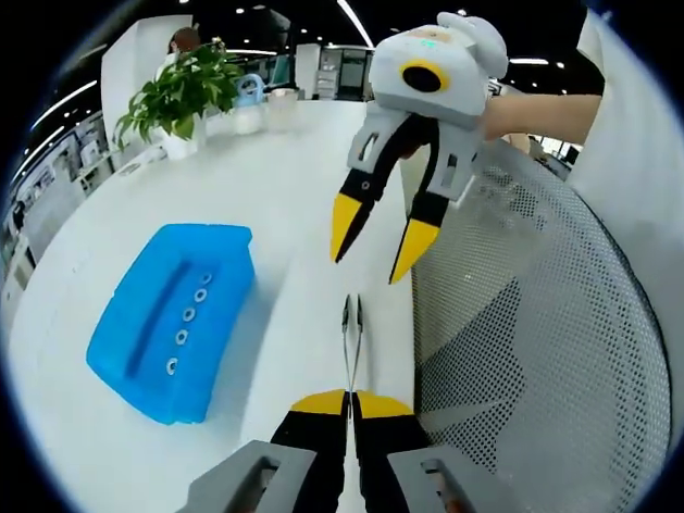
How far does the tweezers at <346, 317> lie from the point of view of this shot? Use inches.
7.6 in

For this image, determine the depth of the point at <477, 292>. Use inches.
7.0 in

How much is the distance from the point at <385, 216> to the tweezers at <346, 317>? Use inches.
6.5 in

what's the real distance the point at <419, 284> to the point at <197, 348>
Use inches.
8.5 in

